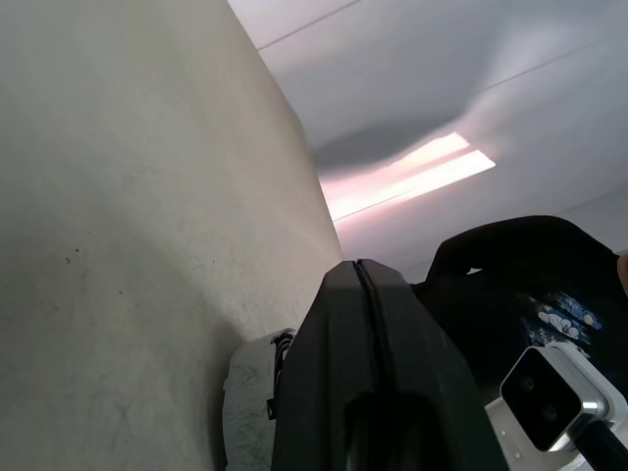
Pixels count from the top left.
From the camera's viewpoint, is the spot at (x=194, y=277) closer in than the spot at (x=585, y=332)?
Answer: yes
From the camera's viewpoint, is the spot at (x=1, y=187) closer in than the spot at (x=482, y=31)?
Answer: yes
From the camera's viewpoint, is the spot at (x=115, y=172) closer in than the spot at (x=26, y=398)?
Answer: no
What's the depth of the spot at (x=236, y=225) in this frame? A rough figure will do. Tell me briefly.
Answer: Roughly 11in from the viewpoint.
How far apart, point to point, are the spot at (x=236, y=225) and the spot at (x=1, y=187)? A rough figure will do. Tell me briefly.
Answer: roughly 7in
